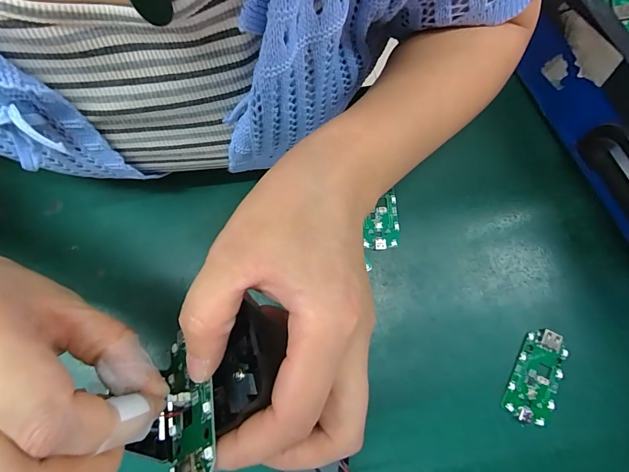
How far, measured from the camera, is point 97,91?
18.3 cm

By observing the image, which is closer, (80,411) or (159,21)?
(80,411)

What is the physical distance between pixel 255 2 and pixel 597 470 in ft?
1.152

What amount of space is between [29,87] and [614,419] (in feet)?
1.328

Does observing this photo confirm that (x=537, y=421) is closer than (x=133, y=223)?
Yes

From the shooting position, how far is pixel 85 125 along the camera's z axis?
19.5cm

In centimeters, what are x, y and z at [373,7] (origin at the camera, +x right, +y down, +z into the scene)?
(3.1, -11.9, 18.9)

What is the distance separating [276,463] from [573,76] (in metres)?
0.313

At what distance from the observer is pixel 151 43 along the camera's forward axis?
0.559 ft

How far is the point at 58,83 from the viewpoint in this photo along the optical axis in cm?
17.6

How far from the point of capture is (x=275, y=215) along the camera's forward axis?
13.7 centimetres

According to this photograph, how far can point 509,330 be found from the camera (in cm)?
26.4

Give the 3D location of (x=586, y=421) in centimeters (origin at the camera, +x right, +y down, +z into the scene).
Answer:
(19.2, 13.1, 25.4)

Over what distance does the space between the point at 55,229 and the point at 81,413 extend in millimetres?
228

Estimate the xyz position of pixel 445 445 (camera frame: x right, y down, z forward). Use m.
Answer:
(0.089, 0.142, 0.245)

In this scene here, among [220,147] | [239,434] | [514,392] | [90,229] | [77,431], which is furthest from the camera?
[90,229]

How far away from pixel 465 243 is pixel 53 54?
0.276 metres

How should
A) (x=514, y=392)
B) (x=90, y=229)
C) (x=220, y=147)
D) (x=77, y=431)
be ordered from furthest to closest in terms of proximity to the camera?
(x=90, y=229), (x=514, y=392), (x=220, y=147), (x=77, y=431)

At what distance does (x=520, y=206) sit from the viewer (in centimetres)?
28.4

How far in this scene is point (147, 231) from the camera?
0.286m

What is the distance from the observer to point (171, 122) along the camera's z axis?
20.5 centimetres

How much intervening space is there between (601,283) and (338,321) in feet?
0.831

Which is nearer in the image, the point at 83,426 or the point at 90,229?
the point at 83,426
